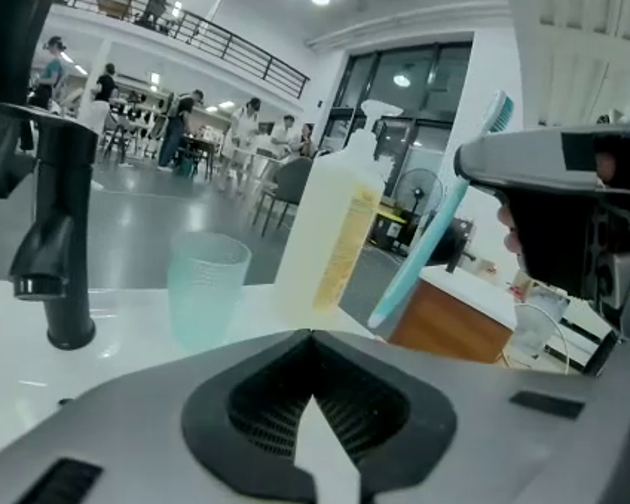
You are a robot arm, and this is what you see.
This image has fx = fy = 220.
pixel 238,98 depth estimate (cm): 471.2
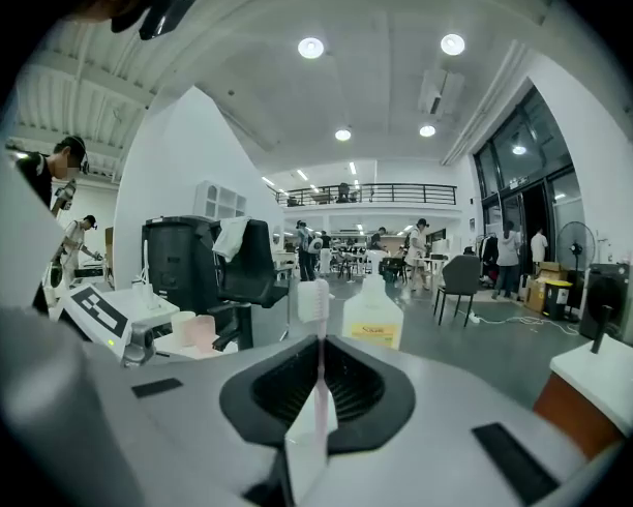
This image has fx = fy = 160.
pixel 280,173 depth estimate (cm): 637.6
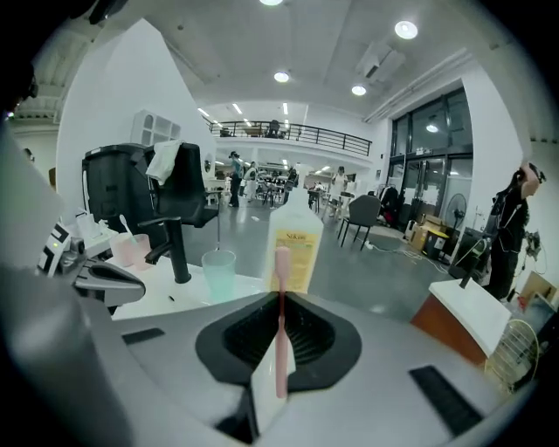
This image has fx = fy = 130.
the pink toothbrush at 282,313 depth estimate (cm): 10.2
